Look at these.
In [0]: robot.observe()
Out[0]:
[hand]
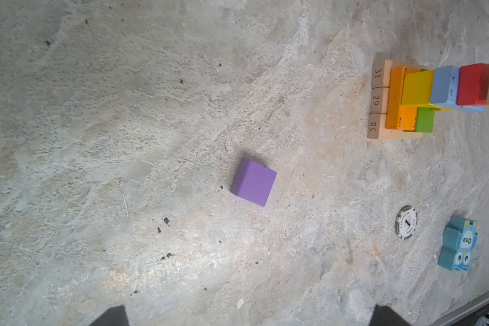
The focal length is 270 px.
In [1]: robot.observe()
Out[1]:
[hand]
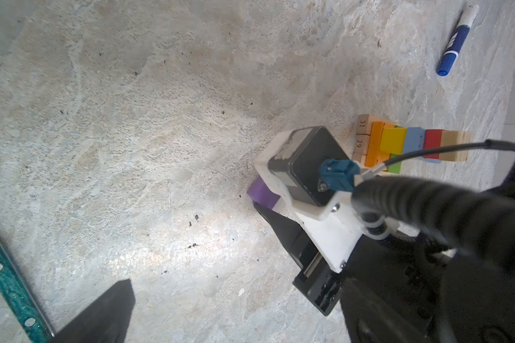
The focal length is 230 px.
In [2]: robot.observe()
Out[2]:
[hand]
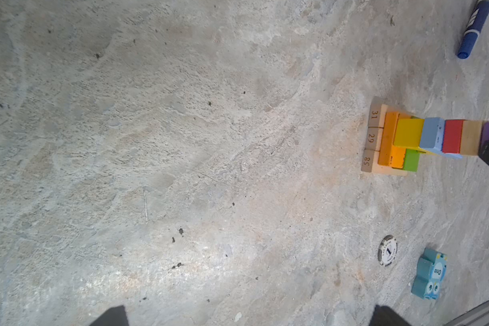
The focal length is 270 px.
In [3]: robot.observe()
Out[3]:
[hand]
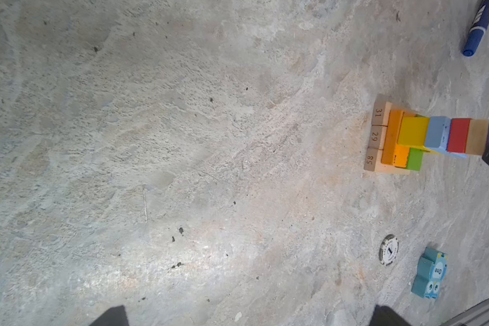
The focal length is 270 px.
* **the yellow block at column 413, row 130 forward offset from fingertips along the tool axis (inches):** 8.0
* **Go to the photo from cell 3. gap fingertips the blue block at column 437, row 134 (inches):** 10.2
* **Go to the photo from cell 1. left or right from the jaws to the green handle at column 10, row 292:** left
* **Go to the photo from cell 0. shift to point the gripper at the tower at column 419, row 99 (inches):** right: 6.3 / up: 1.1
